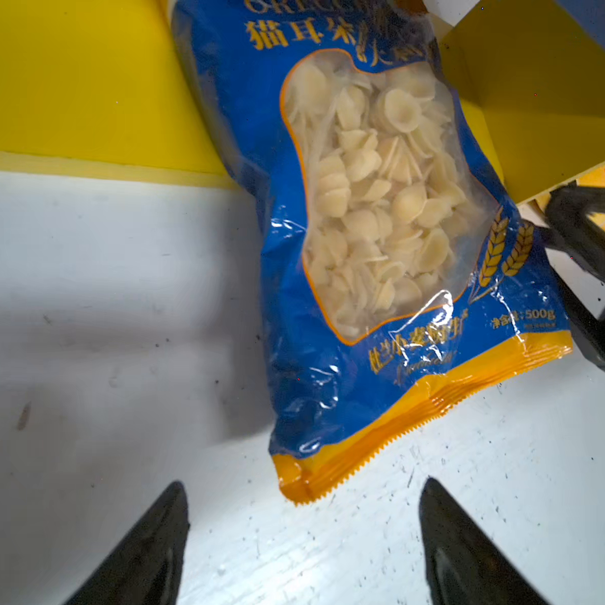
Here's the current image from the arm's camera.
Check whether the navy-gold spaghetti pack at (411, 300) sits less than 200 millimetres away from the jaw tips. yep
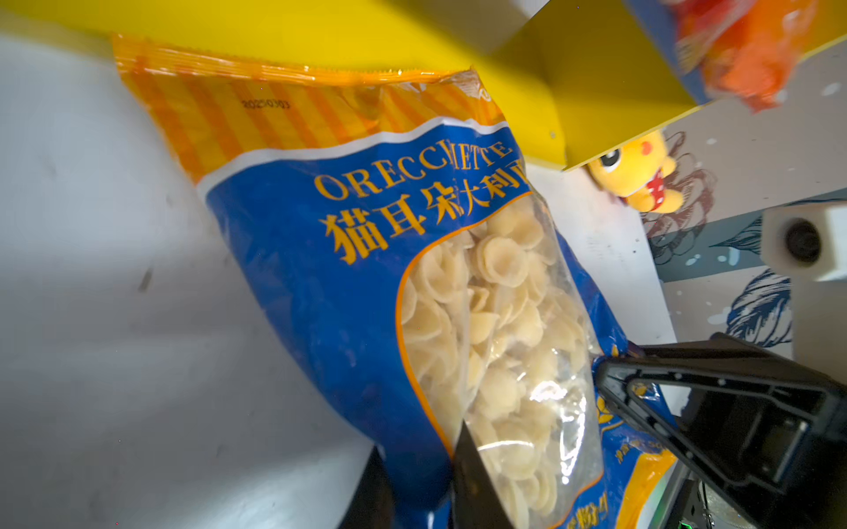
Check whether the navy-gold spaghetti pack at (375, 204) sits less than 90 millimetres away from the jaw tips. yep
